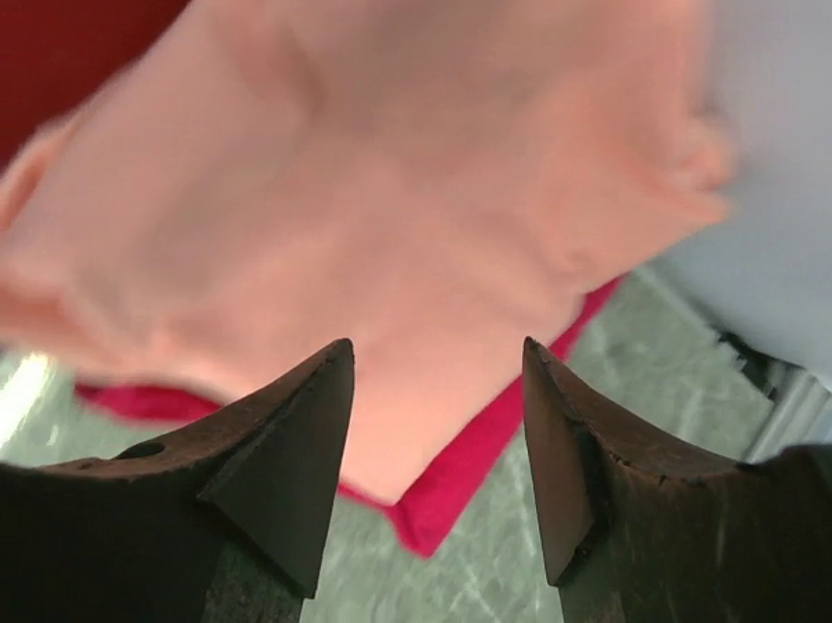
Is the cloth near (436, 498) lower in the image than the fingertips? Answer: yes
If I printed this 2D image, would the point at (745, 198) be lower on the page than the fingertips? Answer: no
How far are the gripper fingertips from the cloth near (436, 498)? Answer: 5.8 inches
